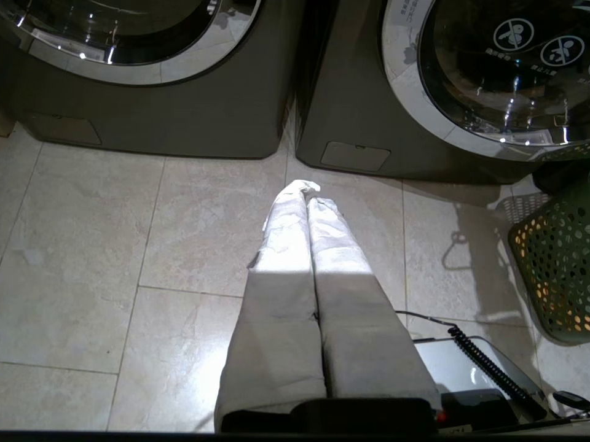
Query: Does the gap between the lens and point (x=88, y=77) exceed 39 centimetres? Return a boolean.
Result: True
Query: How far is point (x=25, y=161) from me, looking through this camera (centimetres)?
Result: 107.2 centimetres
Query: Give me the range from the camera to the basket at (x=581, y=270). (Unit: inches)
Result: 36.3 inches
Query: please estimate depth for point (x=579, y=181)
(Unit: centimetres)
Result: 90.7 centimetres
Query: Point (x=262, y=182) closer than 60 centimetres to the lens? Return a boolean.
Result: False
